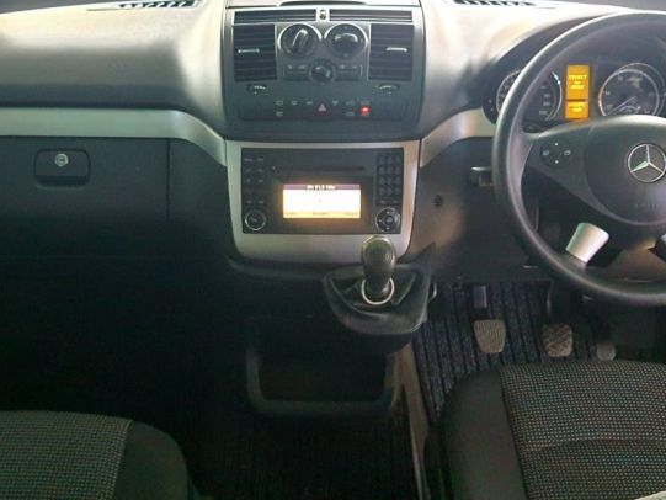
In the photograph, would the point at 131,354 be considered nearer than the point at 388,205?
No

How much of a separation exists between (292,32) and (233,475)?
1.00m

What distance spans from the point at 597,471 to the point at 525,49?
2.29 feet

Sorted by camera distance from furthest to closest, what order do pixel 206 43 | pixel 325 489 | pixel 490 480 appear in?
pixel 325 489 → pixel 206 43 → pixel 490 480

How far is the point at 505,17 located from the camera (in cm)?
144

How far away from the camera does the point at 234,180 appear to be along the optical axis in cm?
140

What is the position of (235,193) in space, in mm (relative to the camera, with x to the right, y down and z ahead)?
(-183, -105, 1404)

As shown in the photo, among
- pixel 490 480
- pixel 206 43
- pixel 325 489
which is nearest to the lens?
pixel 490 480

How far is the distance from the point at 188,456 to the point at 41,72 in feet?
3.09

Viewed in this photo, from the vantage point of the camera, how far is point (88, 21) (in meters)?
1.51

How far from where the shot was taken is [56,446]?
1146 millimetres

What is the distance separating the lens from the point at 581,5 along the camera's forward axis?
1.55 m

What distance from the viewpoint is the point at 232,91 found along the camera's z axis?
4.41 ft

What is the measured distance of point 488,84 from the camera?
4.49ft

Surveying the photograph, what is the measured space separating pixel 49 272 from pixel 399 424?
89cm

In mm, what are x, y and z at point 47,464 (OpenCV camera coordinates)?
(-430, 323, 1118)

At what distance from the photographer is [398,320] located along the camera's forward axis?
133cm

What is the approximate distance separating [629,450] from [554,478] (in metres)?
0.14

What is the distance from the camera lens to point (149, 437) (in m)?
1.20

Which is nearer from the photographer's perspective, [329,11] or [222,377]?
[329,11]

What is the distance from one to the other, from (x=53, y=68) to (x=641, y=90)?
1.11 meters

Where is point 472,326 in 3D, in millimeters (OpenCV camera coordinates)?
(370, 205, 2035)

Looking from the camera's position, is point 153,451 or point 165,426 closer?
point 153,451
